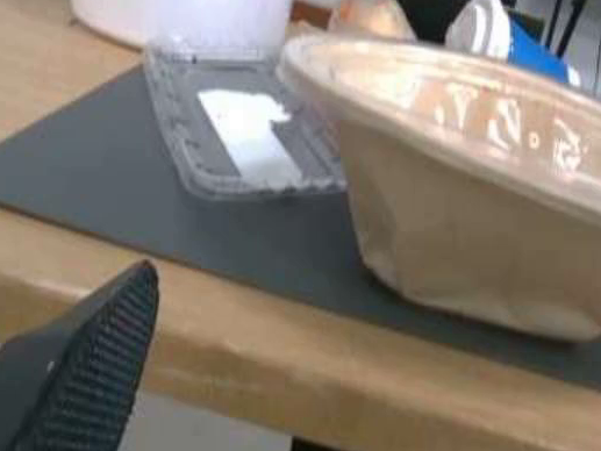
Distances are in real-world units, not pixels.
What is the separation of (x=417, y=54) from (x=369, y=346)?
0.432ft

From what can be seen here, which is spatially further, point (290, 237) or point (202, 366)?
point (290, 237)

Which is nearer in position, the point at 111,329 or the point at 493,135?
the point at 111,329

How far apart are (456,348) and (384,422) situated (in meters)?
0.043

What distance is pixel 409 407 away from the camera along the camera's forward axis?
183 millimetres

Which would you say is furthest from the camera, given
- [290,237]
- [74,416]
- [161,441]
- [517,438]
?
[161,441]

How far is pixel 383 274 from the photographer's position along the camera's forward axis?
23.2 cm

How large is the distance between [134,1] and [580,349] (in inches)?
13.95

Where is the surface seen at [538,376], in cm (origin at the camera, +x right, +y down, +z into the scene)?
(9.0, 4.3, 20.7)

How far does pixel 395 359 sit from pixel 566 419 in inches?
2.39

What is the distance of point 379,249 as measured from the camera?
0.739ft

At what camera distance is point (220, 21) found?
443 millimetres

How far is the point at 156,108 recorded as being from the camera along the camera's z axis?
0.336 meters

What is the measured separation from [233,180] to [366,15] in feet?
0.893

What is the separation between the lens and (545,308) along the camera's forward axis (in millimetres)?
214

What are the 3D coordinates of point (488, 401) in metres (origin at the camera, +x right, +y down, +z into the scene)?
(0.065, 0.045, 0.191)

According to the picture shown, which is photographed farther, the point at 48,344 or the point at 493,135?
the point at 493,135

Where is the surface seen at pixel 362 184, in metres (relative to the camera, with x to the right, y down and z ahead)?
(0.024, -0.012, 0.215)

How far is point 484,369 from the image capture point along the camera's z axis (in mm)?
205

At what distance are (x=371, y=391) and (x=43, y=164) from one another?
0.542 ft

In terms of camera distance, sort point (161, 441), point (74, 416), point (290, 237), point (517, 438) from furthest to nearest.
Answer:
point (161, 441)
point (290, 237)
point (517, 438)
point (74, 416)

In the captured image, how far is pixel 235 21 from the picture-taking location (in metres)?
0.449

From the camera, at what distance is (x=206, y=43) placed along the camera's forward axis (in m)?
0.447
